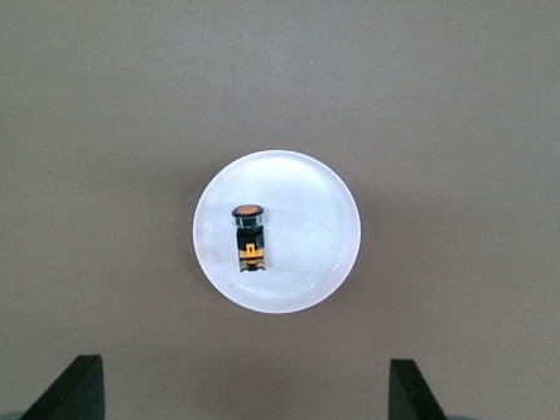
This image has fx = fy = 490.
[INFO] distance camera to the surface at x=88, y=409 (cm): 14
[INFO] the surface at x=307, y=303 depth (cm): 56
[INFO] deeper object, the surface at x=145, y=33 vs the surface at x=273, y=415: surface at x=273, y=415
